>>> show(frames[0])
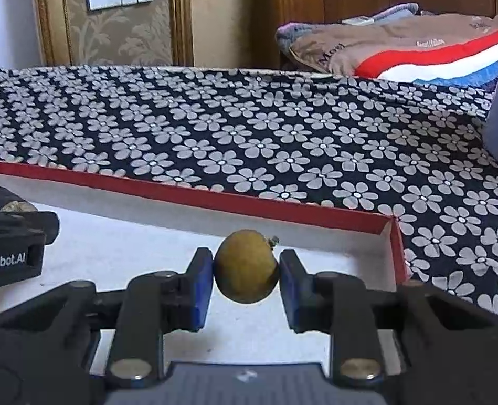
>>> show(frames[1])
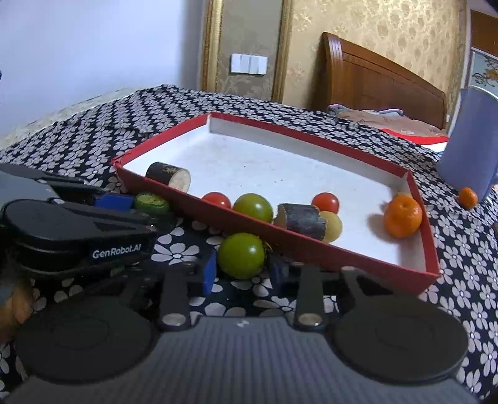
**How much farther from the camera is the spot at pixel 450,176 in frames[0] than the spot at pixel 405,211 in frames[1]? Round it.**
15 centimeters

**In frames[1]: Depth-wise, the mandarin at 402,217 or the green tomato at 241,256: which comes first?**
the green tomato

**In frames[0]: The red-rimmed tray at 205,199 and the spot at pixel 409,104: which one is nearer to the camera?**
the red-rimmed tray at 205,199

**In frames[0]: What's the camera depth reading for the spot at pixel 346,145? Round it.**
about 38 centimeters

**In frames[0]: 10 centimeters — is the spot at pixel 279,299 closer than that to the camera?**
no

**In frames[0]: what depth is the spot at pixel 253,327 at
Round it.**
about 21 centimeters

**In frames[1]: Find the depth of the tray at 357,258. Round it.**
about 14 centimeters

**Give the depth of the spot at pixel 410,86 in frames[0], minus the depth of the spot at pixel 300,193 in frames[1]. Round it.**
25 centimeters

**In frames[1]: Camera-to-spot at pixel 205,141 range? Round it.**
about 34 centimeters

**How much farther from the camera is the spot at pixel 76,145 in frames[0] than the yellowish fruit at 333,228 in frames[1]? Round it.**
20 centimeters

